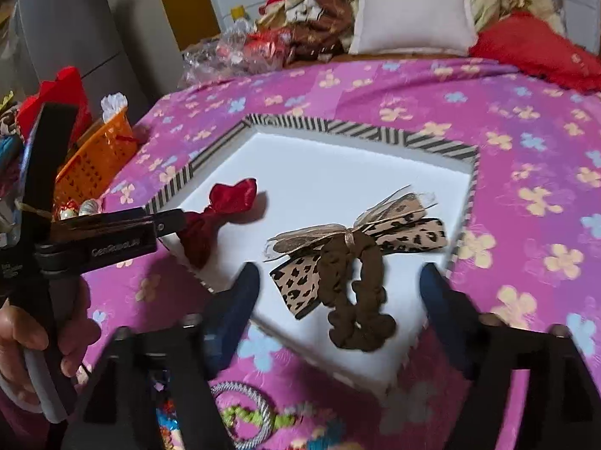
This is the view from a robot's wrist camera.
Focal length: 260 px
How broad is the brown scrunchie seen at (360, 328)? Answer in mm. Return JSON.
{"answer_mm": 44}
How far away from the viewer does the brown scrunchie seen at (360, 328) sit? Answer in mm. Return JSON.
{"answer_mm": 156}
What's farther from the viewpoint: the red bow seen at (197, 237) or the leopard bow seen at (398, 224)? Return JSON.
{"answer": "red bow"}
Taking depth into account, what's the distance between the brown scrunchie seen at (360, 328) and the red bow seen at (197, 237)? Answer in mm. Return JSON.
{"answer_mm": 181}
